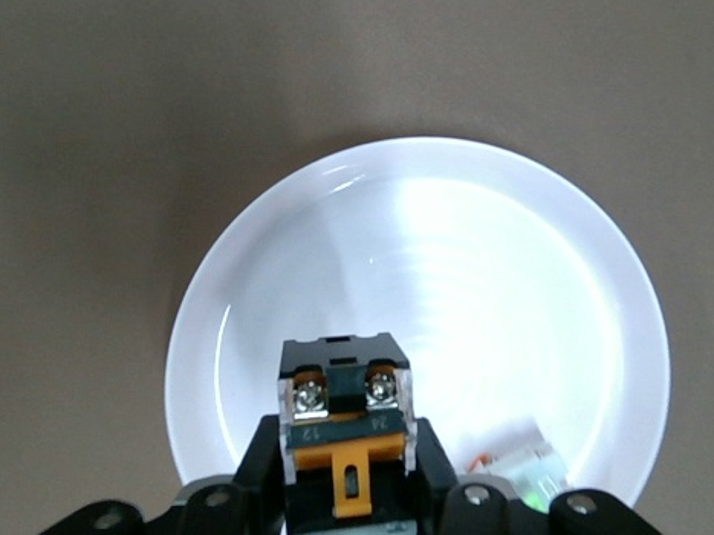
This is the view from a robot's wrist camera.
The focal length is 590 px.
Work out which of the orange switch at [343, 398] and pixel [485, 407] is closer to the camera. orange switch at [343, 398]
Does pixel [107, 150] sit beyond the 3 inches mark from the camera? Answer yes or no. Yes
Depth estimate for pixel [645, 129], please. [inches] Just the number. 8.6
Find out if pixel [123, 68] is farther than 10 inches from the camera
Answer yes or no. No
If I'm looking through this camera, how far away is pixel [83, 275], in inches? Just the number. 8.7
